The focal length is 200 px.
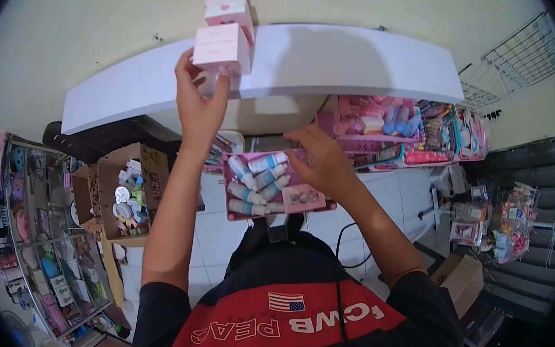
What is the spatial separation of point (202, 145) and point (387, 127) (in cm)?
52.7

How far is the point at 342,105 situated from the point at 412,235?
1.430 metres

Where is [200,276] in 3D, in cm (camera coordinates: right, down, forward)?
(-54.8, 75.0, 126.2)

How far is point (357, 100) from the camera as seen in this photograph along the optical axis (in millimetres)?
556

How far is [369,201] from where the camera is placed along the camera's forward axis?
0.313 metres

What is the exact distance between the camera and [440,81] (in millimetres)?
307

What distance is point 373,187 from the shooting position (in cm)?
152.8

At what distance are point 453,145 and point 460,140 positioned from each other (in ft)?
0.237

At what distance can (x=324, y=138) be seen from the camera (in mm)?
319

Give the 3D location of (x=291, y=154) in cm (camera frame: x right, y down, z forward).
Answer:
(2.5, -3.2, 34.8)

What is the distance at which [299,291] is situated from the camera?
28.9 cm

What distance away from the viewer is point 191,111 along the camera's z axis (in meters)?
0.267

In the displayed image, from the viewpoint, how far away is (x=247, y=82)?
33.9cm

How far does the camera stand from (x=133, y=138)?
706 millimetres

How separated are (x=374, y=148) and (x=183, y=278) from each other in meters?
0.862

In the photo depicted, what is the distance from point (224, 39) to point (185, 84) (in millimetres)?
85

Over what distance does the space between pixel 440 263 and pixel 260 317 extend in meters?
1.385

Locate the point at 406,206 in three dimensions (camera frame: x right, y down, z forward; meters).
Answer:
(1.052, 0.286, 1.401)
